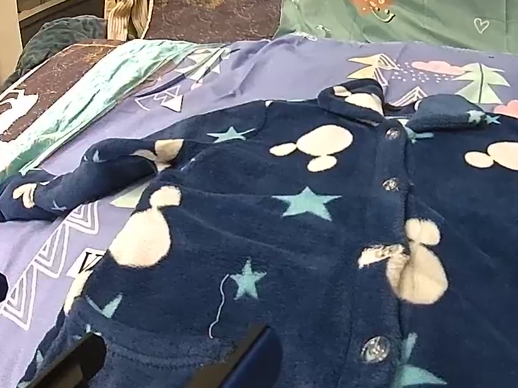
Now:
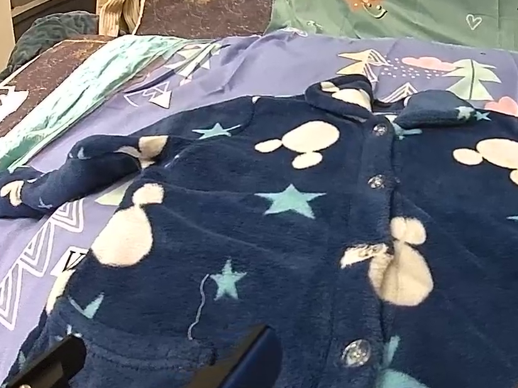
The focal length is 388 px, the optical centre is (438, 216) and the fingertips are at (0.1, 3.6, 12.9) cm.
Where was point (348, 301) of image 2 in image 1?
[367, 299]
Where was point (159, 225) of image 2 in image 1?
[177, 226]
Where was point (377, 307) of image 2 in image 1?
[395, 306]
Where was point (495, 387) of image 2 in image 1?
[509, 382]
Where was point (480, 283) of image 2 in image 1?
[493, 282]
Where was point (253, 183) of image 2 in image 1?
[269, 186]
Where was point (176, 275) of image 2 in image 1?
[196, 276]
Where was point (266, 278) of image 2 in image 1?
[286, 278]
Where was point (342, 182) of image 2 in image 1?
[356, 185]
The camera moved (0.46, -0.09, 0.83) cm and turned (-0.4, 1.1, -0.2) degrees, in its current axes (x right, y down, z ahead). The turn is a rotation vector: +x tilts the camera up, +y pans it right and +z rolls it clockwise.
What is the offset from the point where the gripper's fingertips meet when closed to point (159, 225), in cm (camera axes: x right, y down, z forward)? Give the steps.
Match in image 1: (177, 226)
Lens distortion: too large to triangulate
Estimated depth ≈ 22.8 cm
Right of the camera ≈ -20.3 cm
Down from the camera ≈ 0.7 cm
From the fingertips = (right, down, depth) − fingertips = (-20.3, 0.7, 22.8) − (0.1, 3.6, 12.9) = (-20.4, -2.9, 9.9) cm
If I closed now, would that point be between the fingertips? no
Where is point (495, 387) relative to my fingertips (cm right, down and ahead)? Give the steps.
Match in image 1: (509, 382)
Lens distortion: too large to triangulate
Estimated depth ≈ 18.4 cm
Right of the camera ≈ 2.9 cm
Down from the camera ≈ 8.8 cm
From the fingertips = (right, down, depth) − fingertips = (2.9, 8.8, 18.4) − (0.1, 3.6, 12.9) = (2.8, 5.2, 5.5) cm
If I closed now, would that point be between the fingertips? no
